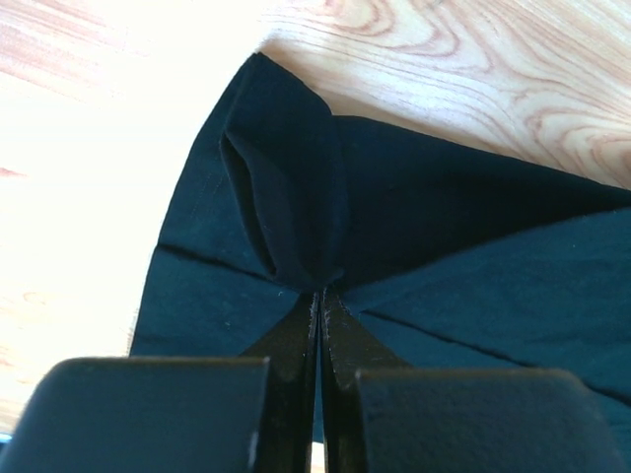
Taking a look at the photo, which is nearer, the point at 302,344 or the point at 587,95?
the point at 302,344

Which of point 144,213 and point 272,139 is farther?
point 144,213

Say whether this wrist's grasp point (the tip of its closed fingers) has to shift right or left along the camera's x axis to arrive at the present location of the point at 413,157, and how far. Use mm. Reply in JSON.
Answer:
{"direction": "right", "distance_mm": 45}

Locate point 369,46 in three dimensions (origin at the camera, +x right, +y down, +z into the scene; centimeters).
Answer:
(2.0, -8.1, 16.0)

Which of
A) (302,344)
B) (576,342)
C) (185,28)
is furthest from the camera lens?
(576,342)

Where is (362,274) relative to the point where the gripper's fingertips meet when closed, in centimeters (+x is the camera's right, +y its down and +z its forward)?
(2.3, -0.1, 6.5)

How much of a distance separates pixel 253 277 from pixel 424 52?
14.3 cm

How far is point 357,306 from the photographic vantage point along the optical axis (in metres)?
0.231

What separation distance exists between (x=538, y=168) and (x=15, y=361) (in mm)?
348

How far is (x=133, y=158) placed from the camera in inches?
7.27

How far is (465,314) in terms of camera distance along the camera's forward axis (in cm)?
23.9

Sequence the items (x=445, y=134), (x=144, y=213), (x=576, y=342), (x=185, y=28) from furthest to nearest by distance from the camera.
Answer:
(x=576, y=342) > (x=144, y=213) > (x=445, y=134) > (x=185, y=28)

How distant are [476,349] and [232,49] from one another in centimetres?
23.0

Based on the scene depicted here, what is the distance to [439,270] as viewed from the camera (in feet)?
0.703

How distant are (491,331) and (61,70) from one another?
0.270 meters

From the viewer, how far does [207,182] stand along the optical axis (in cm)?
19.1

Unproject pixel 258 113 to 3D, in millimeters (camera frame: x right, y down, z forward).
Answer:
(-28, -55, 169)

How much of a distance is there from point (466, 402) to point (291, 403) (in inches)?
0.88

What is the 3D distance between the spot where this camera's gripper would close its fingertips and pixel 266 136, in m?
0.075

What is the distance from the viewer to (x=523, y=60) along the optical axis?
16.4cm

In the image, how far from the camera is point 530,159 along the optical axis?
0.618ft

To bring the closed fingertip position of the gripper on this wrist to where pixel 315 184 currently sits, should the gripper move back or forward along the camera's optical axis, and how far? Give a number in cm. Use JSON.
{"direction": "forward", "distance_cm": 3.3}

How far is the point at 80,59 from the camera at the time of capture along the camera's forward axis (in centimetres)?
16.1

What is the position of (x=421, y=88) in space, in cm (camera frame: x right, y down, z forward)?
(4.4, -6.7, 17.0)

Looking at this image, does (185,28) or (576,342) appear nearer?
(185,28)

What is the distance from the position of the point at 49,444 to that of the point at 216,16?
164mm

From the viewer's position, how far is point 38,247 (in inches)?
8.34
